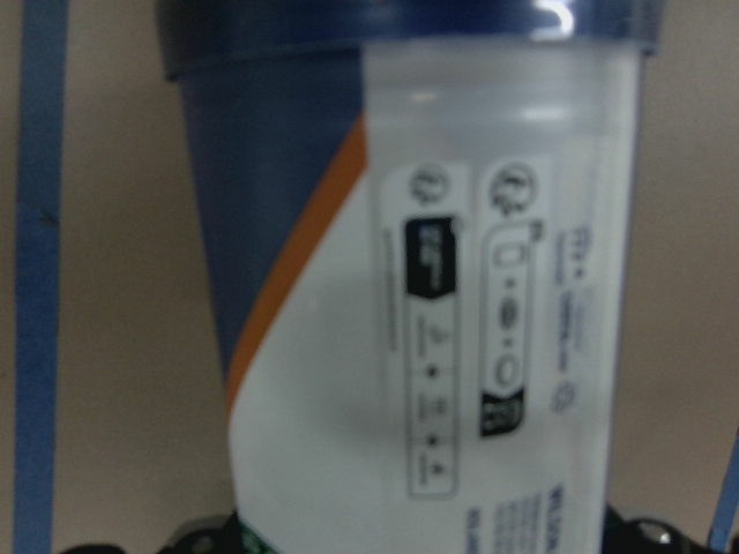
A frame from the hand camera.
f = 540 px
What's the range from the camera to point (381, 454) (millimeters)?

Somewhere near 78 millimeters.

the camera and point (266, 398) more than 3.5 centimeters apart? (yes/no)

Yes.

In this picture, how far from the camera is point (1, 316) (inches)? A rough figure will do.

I'd estimate 5 inches.

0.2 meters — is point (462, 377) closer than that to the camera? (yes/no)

Yes.

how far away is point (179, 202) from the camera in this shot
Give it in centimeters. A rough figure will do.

I'd say 14 centimeters.

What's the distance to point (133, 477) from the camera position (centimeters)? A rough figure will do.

Around 15 centimeters.

